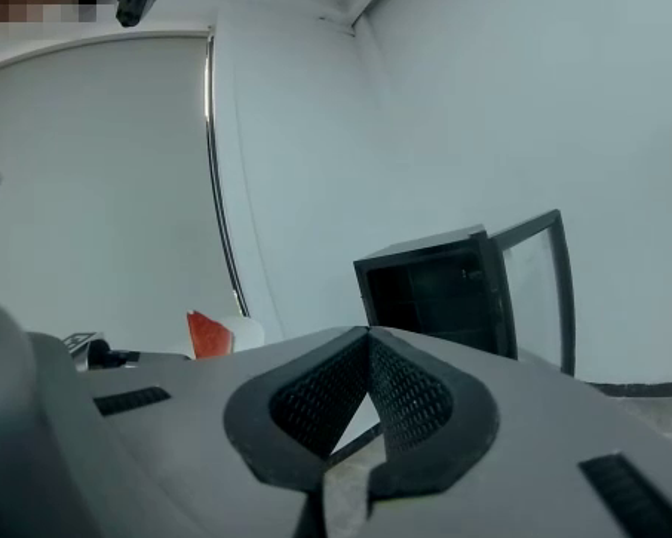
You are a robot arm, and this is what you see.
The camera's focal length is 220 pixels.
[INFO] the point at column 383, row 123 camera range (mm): 1293
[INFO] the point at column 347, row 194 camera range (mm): 1152
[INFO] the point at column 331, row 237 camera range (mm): 1101
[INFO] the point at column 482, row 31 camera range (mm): 597
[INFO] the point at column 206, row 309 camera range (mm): 1021
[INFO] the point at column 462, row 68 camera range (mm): 793
